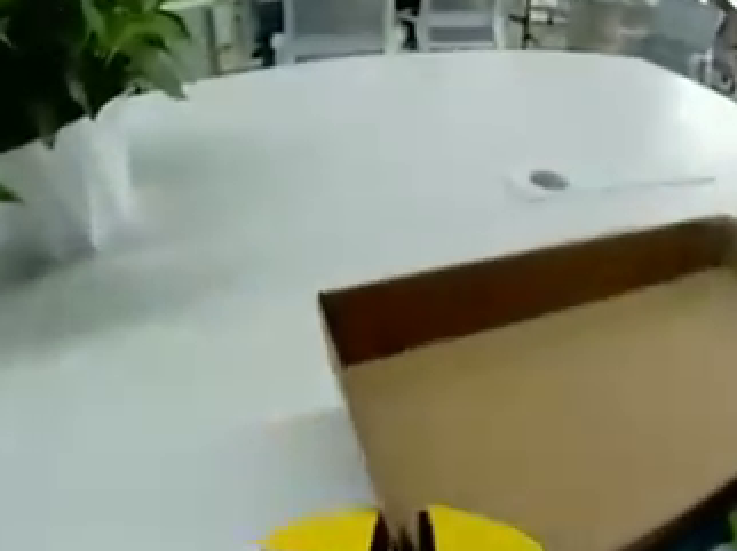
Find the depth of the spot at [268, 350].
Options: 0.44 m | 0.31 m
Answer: 0.31 m
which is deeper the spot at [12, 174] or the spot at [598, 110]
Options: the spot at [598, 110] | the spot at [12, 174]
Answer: the spot at [598, 110]
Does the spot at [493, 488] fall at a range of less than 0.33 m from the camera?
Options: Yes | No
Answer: Yes
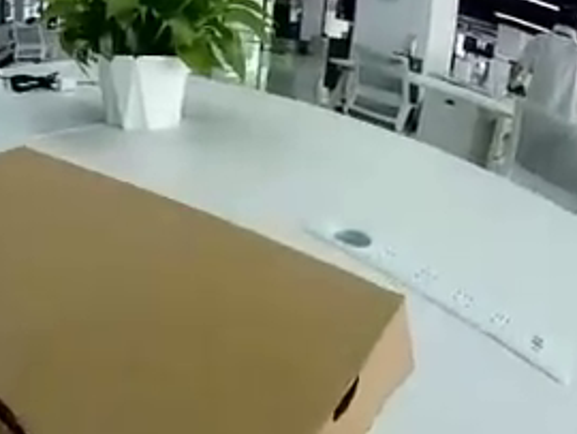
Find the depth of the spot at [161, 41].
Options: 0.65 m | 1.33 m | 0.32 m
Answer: 0.65 m
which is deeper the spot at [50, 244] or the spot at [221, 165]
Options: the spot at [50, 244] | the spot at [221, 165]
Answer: the spot at [221, 165]
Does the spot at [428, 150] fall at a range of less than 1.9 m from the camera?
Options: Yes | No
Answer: Yes
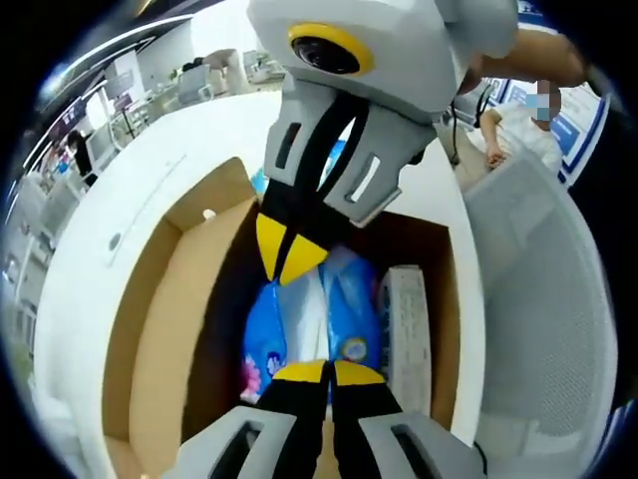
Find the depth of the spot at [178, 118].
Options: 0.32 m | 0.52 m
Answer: 0.52 m
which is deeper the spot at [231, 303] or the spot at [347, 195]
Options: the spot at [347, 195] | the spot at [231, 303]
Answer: the spot at [231, 303]
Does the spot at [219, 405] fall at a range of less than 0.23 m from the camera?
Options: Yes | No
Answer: Yes
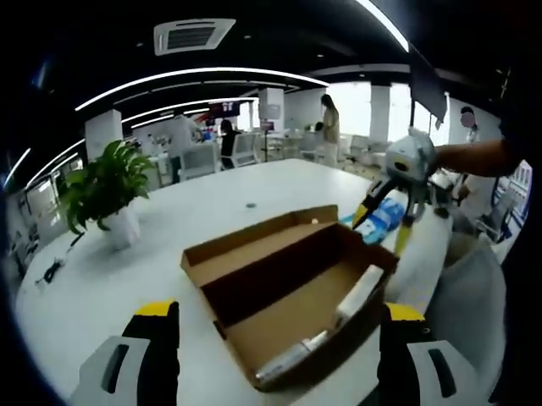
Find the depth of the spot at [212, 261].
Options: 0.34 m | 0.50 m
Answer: 0.34 m
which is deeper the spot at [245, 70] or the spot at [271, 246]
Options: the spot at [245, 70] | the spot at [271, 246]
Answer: the spot at [245, 70]
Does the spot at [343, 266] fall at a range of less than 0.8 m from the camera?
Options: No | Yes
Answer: Yes
